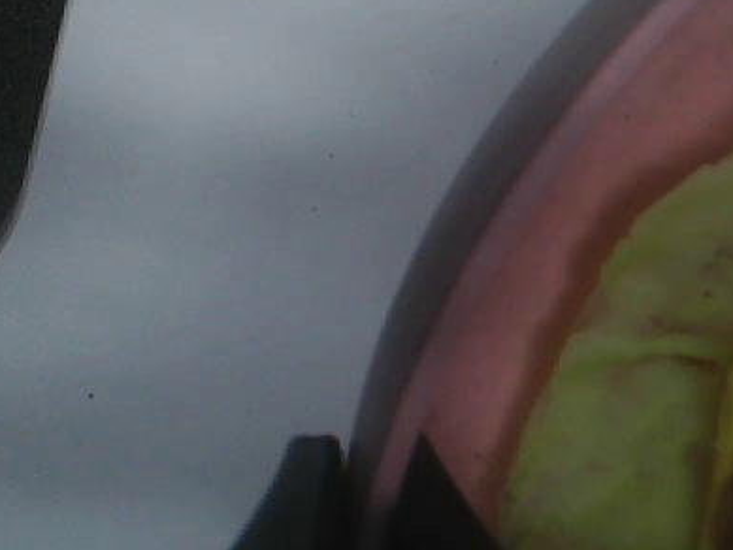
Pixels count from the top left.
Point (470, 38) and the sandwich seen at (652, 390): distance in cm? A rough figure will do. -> Roughly 14 centimeters
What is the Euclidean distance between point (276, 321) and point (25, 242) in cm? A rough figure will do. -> Roughly 7 centimeters
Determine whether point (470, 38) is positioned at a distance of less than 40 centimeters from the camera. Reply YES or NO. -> YES
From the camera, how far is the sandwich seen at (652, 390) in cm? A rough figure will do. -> Roughly 13 centimeters
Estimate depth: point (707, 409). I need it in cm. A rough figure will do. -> Roughly 13 centimeters
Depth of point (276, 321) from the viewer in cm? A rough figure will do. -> Roughly 26 centimeters
